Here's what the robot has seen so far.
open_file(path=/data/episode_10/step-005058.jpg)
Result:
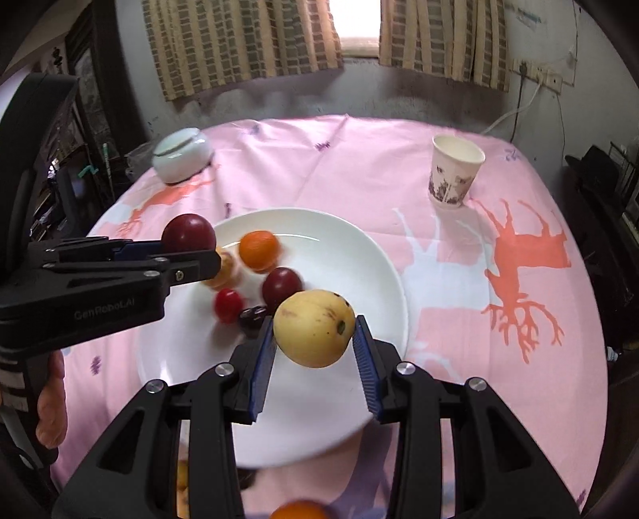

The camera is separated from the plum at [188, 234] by 143 mm.
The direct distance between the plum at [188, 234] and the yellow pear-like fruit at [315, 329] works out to 105 mm.
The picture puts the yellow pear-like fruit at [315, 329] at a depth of 94 mm.
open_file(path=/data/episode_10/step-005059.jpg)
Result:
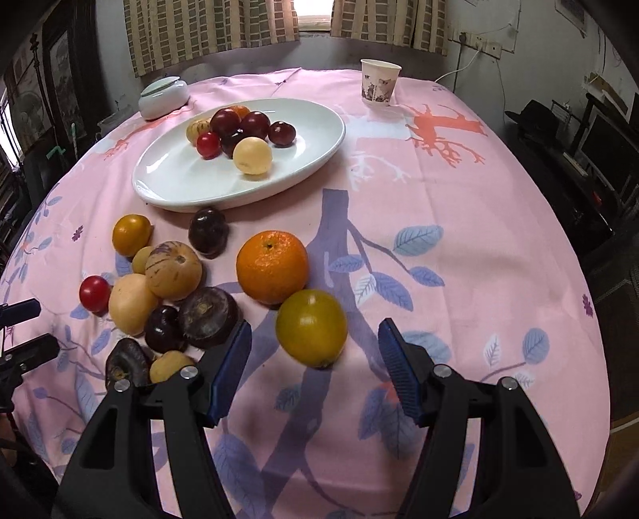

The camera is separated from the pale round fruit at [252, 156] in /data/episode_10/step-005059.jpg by 211 mm.
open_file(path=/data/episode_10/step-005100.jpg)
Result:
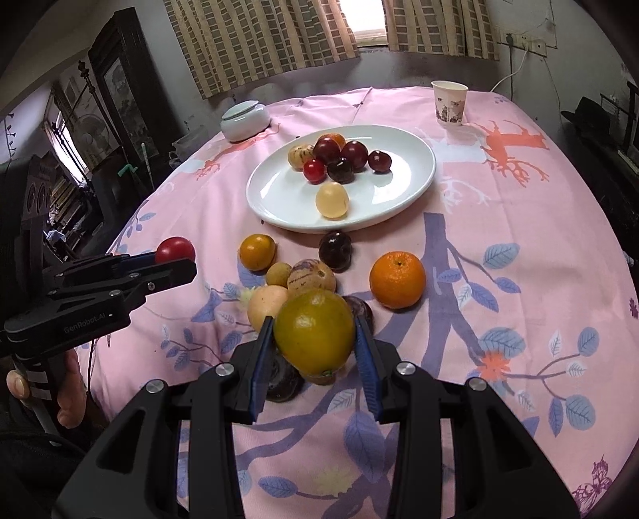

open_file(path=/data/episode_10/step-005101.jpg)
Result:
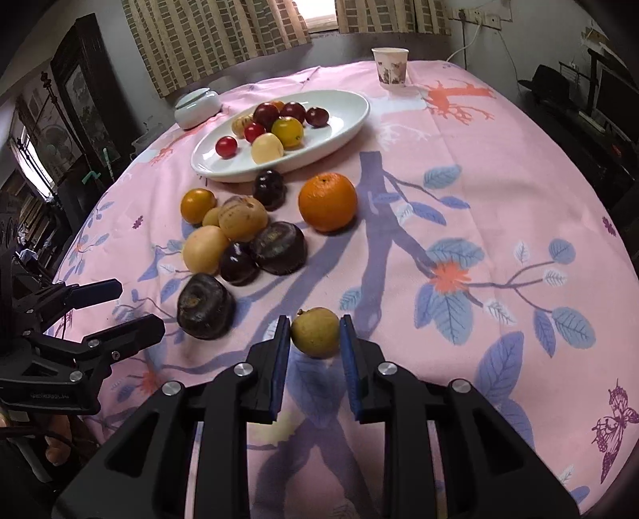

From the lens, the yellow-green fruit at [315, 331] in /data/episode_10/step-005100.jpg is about 99 mm away.
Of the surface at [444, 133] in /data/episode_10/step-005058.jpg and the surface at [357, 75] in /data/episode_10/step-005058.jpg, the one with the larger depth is the surface at [357, 75] in /data/episode_10/step-005058.jpg.
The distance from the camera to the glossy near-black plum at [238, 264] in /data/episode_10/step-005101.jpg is 171 mm.
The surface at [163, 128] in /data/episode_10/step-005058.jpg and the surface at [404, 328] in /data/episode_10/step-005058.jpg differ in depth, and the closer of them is the surface at [404, 328] in /data/episode_10/step-005058.jpg.
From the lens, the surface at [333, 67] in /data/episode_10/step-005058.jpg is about 716 mm away.
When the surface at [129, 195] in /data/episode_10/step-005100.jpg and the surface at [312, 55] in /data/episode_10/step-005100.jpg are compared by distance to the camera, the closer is the surface at [312, 55] in /data/episode_10/step-005100.jpg.
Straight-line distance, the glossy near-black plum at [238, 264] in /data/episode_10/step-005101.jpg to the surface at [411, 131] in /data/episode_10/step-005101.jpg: 249 mm.
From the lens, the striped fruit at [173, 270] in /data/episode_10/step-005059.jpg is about 138 mm away.
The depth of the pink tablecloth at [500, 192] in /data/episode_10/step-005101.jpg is 168 mm.
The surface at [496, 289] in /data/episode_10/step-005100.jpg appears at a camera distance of 172 mm.
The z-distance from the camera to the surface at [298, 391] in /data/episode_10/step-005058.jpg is 178 mm.
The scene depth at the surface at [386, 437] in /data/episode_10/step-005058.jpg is 148 mm.
